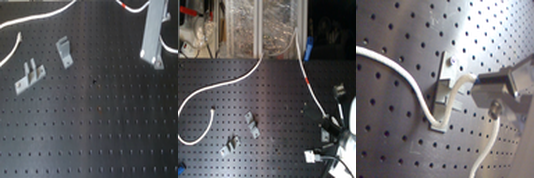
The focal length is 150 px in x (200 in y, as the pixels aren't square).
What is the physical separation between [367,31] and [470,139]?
21.3cm

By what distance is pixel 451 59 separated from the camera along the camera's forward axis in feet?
0.726

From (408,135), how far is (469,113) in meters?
0.115

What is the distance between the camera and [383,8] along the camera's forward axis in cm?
16.5

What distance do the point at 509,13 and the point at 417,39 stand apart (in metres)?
0.281

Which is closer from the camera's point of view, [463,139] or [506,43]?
[463,139]

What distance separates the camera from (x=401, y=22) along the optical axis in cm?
18.0

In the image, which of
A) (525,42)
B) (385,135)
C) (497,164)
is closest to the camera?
(385,135)

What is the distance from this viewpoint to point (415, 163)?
20.2cm

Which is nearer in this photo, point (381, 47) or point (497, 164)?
point (381, 47)

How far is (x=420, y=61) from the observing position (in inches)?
7.83

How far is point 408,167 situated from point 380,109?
72 millimetres

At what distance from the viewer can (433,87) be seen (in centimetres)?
21.2

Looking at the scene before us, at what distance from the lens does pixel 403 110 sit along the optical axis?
185 millimetres

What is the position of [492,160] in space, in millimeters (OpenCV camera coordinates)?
(106, 121, 307)

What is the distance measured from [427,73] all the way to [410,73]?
26 millimetres

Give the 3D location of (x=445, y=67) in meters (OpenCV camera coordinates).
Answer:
(-0.001, -0.026, 0.221)

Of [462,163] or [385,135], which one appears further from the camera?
[462,163]

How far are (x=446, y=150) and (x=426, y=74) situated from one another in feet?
0.321

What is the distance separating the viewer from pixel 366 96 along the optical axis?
156 mm

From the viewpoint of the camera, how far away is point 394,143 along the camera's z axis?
17.7cm

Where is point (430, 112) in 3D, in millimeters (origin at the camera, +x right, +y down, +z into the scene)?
(-23, 24, 210)

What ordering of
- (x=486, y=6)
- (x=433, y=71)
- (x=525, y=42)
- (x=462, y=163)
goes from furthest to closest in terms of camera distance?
1. (x=525, y=42)
2. (x=486, y=6)
3. (x=462, y=163)
4. (x=433, y=71)
